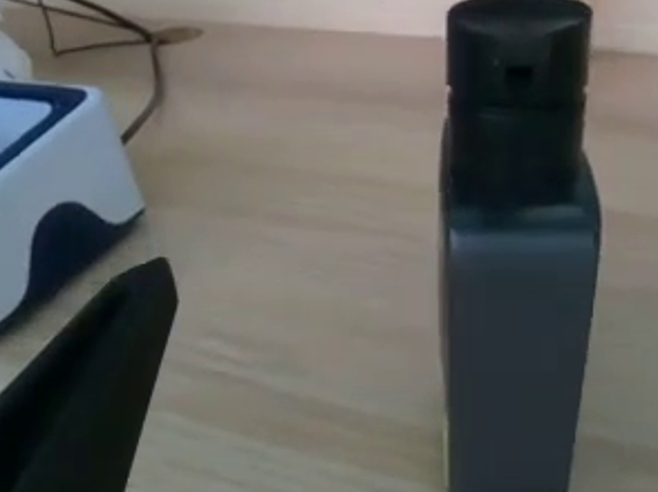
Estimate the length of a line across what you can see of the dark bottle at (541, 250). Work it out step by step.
Real size ≈ 3.3 cm
Edges: (442, 250), (598, 250)
Size in pixels = 598 − 442 = 156 px
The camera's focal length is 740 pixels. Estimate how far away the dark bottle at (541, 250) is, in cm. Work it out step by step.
Distance from the camera = focal length × real size / size in pixels = 740 × 3.3 / 156 = 15.7 cm
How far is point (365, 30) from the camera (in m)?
0.597
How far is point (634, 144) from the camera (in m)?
0.414
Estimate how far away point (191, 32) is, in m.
0.631
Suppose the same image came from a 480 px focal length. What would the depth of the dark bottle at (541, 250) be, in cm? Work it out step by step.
Distance from the camera = focal length × real size / size in pixels = 480 × 3.3 / 156 = 10.2 cm
